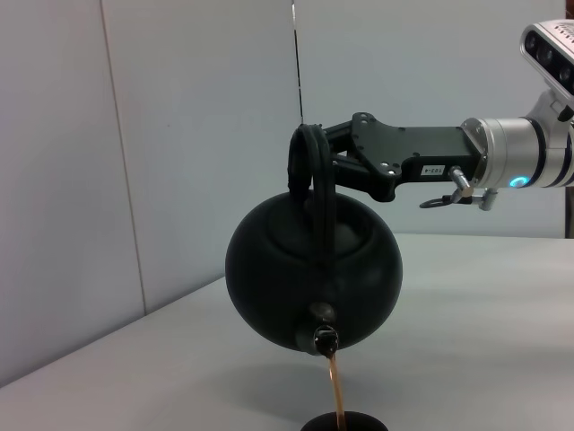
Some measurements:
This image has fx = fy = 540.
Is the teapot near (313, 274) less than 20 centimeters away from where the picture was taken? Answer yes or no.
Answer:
No.
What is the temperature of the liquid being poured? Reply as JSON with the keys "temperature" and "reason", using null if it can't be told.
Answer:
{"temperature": null, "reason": "The photo doesn't show how hot or cold the liquid is."}
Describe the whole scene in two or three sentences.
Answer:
A black and silver robot arm reaches in from the right and grips a round black kettle, which is tipped so that a thin brown stream runs from its spout. The rim of a dark container is visible at the bottom edge, under the stream. Behind them are a plain white surface and pale wall panels with dark seams.
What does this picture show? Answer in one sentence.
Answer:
A robot arm holds a round black kettle by its handle and pours a brown liquid into a dark container below.
